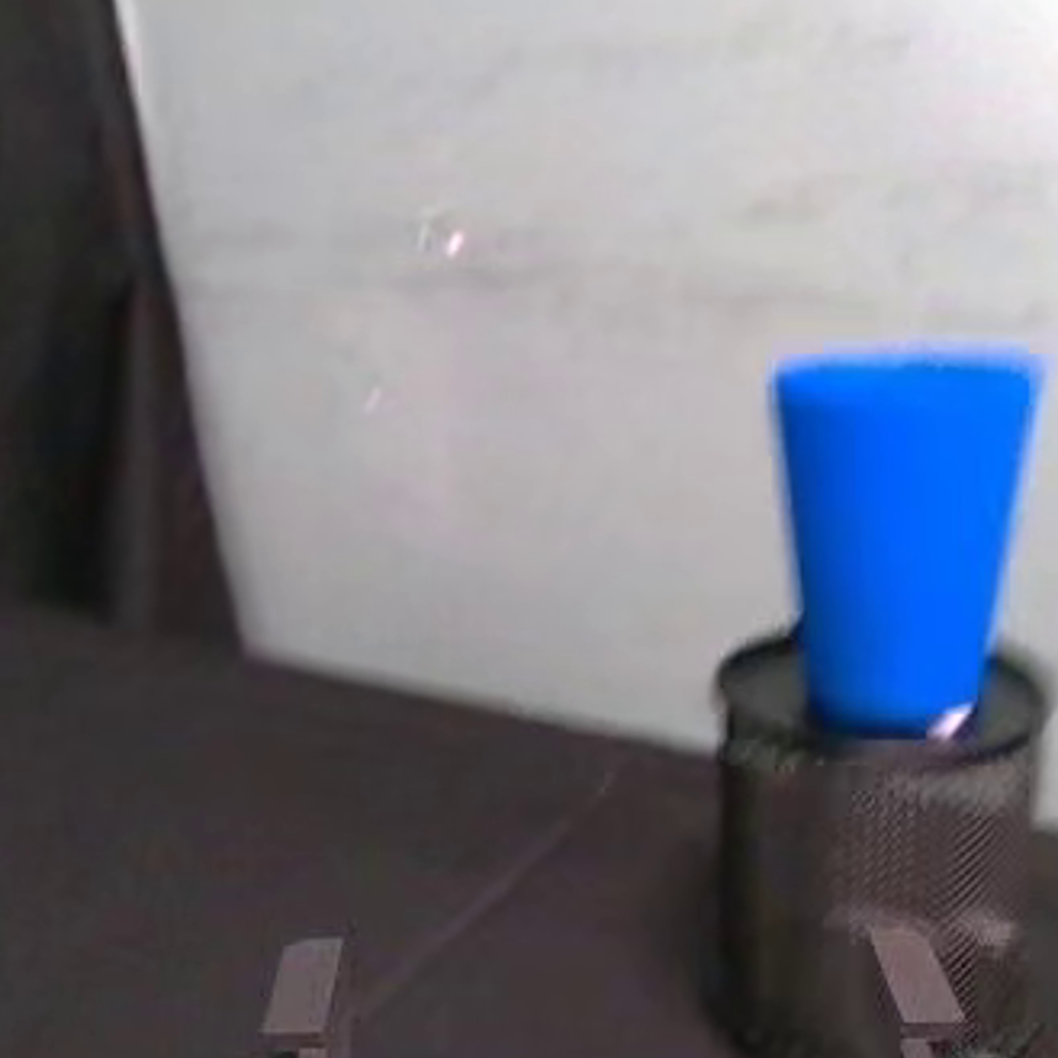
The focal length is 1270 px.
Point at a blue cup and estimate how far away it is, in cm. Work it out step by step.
Pixel: (905, 445)
Edges: (792, 541), (1008, 541)
Apparent size = 1008 - 792 = 216 px
Actual size ≈ 4.9 cm
Distance from the camera = focal length × actual size / apparent size = 1270 × 4.9 / 216 = 28.8 cm
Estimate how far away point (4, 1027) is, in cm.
36.4
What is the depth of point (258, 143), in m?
0.929
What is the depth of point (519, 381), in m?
0.855
